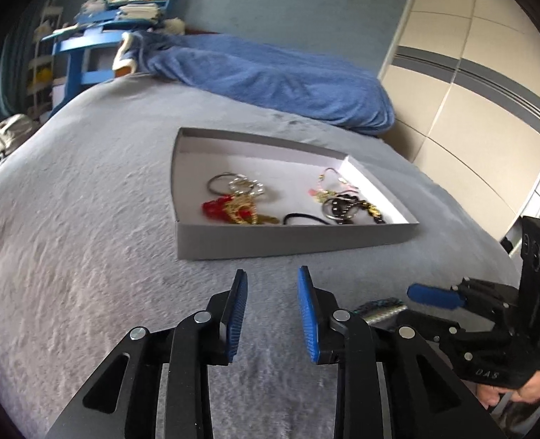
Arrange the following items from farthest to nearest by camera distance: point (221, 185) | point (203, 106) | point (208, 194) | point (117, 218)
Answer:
1. point (203, 106)
2. point (221, 185)
3. point (208, 194)
4. point (117, 218)

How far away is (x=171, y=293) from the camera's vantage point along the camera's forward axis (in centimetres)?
12.5

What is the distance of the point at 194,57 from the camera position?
70.3 cm

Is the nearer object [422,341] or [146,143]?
[422,341]

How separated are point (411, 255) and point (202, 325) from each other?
0.912 ft

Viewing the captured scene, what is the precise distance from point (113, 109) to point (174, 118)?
0.505ft

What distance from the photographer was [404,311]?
13.4cm

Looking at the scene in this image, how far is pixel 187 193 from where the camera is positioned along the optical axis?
205 mm

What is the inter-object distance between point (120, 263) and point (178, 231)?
0.06m

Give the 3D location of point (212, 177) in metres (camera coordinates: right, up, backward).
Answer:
(-0.064, 0.047, -0.237)

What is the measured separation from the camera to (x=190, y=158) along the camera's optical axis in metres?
0.26

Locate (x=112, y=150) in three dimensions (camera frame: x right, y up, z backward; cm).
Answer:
(-21.2, 9.3, -22.7)

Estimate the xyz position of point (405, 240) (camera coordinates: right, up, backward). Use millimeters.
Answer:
(190, -29, -264)

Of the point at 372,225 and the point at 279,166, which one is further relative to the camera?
the point at 279,166

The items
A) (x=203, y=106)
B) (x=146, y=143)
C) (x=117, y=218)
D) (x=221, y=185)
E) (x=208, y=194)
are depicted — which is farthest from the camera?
(x=203, y=106)

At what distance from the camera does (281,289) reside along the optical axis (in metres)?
0.15

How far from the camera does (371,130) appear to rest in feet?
3.13

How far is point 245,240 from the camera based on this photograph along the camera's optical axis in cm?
15.1

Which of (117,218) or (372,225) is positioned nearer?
(117,218)

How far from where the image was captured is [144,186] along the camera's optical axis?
0.20 meters

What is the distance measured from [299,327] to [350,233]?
99 mm

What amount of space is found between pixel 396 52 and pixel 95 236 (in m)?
2.41

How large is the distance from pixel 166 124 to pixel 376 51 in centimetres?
209.2
